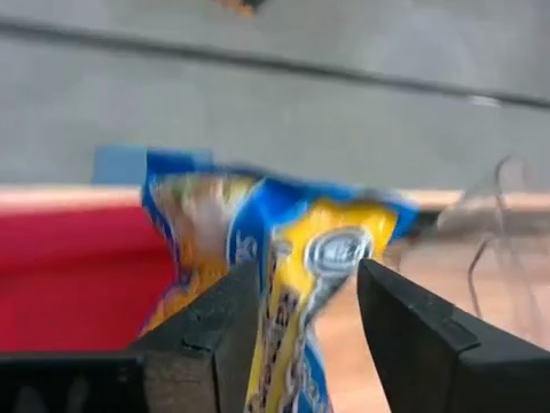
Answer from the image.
1. The packet at <235, 216>: left or right of the hand?
Left
2. how much further does the gripper need to advance to be level with the packet at <235, 216>
Measure in centimeters.
3.6 cm
3. Vertically, in the tool's frame, how far is it from the tool tip's line to the packet at <235, 216>? Measure in centimeters.
Up: 0.5 cm
